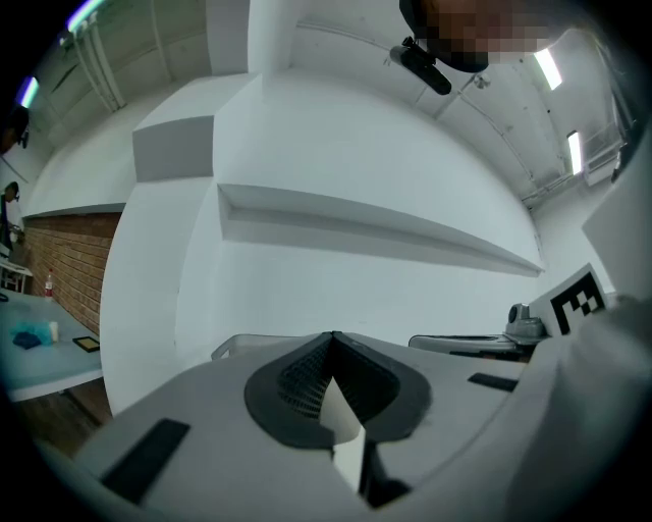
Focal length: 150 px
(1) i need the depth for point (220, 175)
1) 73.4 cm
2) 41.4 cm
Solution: 2) 41.4 cm
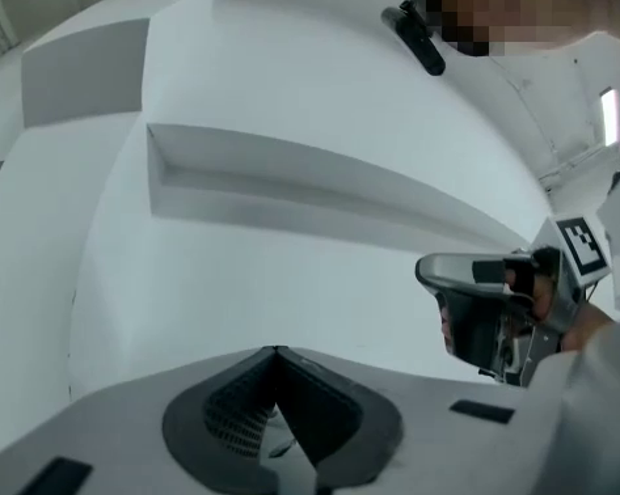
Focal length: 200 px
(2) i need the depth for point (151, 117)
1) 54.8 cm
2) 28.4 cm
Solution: 2) 28.4 cm
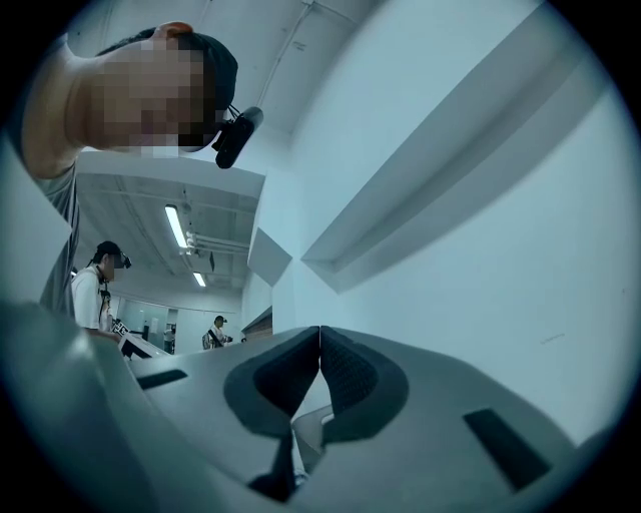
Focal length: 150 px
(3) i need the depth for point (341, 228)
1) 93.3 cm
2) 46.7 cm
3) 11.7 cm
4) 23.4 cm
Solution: 2) 46.7 cm
